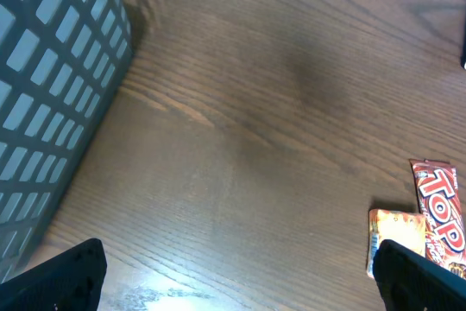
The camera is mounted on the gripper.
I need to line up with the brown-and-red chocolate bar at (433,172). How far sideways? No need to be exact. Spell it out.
right twenty-four centimetres
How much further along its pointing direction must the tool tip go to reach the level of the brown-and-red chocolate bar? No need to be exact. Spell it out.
twenty-three centimetres
